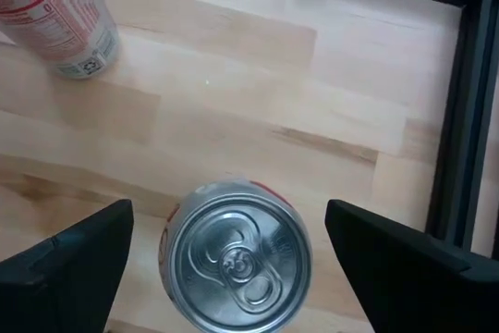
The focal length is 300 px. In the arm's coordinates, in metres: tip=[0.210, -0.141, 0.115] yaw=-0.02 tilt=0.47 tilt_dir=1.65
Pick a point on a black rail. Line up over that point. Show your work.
Black rail: at (460, 120)
Going straight down, the gripper lands at: (237, 214)
Offset right in the picture ≈ 0.179 m
Offset up in the picture ≈ 0.066 m
Picture right, in the arm's axes = (cos(yaw), sin(yaw)) = (cos(-0.02), sin(-0.02)) = (1.000, -0.020)
Picture up, in the arm's axes = (-sin(yaw), cos(yaw)) = (0.020, 1.000)
Move = offset right * picture right + offset up * picture up = 0.179 * (1.000, -0.020) + 0.066 * (0.020, 1.000) = (0.180, 0.062) m
Target = tip + move = (0.210, -0.141) + (0.180, 0.062) = (0.390, -0.079) m
Distance to move = sqrt(0.180^2 + 0.062^2) = 0.190 m
Lined up to begin with (within 0.02 m)? 0.190 >= 0.02, so no
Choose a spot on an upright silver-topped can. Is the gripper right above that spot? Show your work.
Upright silver-topped can: at (233, 259)
Going straight down, the gripper lands at: (237, 214)
Offset right in the picture ≈ -0.002 m
Offset up in the picture ≈ -0.016 m
Picture right, in the arm's axes = (cos(yaw), sin(yaw)) = (cos(-0.02), sin(-0.02)) = (1.000, -0.020)
Picture up, in the arm's axes = (-sin(yaw), cos(yaw)) = (0.020, 1.000)
Move = offset right * picture right + offset up * picture up = -0.002 * (1.000, -0.020) + (-0.016) * (0.020, 1.000) = (-0.002, -0.016) m
Target = tip + move = (0.210, -0.141) + (-0.002, -0.016) = (0.208, -0.157) m
Distance to move = sqrt((-0.002)^2 + (-0.016)^2) = 0.016 m
Lined up (within 0.02 m)? 0.016 < 0.02, so yes
